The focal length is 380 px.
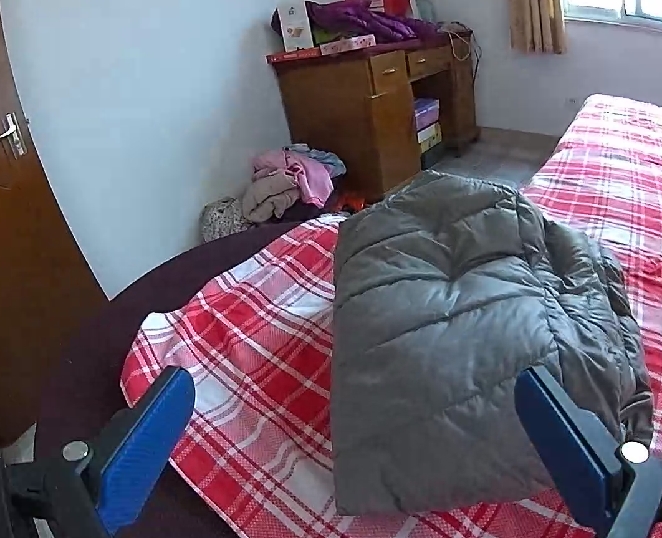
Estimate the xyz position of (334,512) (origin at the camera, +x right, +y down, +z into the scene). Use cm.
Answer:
(0.0, 18.1, 24.7)

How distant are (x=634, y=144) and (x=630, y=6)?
1550mm

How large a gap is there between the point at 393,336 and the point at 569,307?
14.5 cm

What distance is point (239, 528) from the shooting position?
25.0cm

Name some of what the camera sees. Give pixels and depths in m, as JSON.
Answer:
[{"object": "grey puffer jacket", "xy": [461, 327], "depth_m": 0.249}, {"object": "wooden desk", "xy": [374, 109], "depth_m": 1.475}]

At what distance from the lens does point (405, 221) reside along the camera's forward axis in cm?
36.2

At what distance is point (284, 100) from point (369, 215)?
159.0 cm

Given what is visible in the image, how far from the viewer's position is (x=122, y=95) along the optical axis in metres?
1.19

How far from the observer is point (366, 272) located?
0.33m

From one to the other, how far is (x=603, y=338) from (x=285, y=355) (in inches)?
11.66

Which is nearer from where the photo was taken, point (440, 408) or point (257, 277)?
point (440, 408)

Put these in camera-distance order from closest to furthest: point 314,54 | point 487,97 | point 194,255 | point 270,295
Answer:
point 270,295
point 194,255
point 314,54
point 487,97

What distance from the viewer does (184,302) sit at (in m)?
0.50

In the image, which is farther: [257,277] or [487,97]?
[487,97]

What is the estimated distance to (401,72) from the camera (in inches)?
59.69

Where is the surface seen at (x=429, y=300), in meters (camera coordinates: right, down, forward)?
(0.074, 0.024, 0.284)

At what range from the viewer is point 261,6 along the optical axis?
4.812ft

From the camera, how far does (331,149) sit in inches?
68.26
